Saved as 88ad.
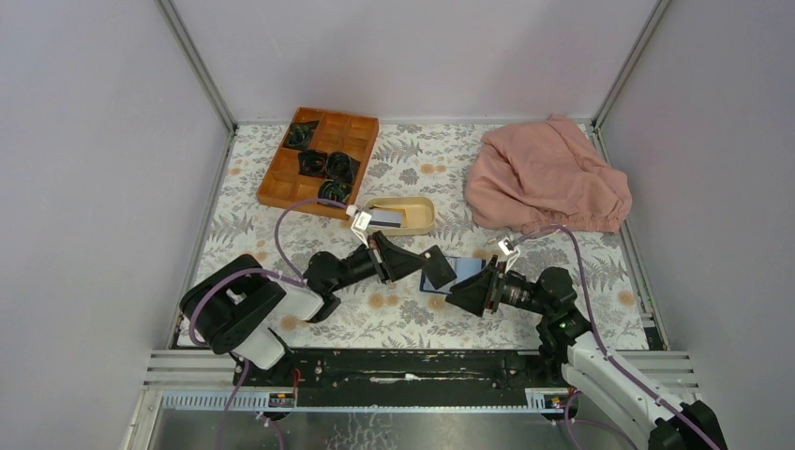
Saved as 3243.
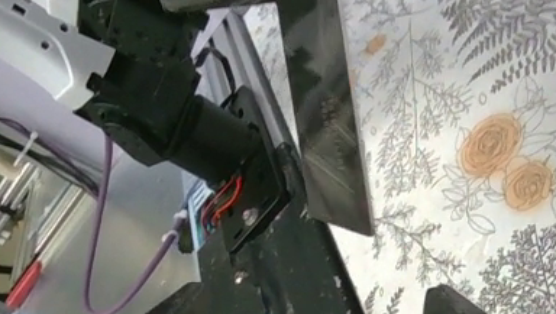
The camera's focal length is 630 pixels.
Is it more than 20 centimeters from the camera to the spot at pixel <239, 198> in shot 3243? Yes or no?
Yes
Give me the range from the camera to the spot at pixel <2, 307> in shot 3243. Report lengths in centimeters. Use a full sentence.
Seen from the camera, the spot at pixel <2, 307> in shot 3243 lies at a depth of 89.1 centimeters.
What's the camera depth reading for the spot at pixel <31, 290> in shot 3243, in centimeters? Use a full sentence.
Measured from the camera, the spot at pixel <31, 290> in shot 3243 is 90.9 centimeters away.
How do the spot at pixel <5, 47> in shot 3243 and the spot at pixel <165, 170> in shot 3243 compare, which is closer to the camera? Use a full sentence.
In the depth comparison of the spot at pixel <5, 47> in shot 3243 and the spot at pixel <165, 170> in shot 3243, the closer one is the spot at pixel <5, 47> in shot 3243.
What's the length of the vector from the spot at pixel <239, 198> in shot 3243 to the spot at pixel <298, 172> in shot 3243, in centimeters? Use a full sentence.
The spot at pixel <239, 198> in shot 3243 and the spot at pixel <298, 172> in shot 3243 are 6.1 centimeters apart.
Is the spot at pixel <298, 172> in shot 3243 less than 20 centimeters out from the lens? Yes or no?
No
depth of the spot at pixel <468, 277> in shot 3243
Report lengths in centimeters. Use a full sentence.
The distance from the camera to the spot at pixel <468, 277> in shot 3243 is 30.3 centimeters.
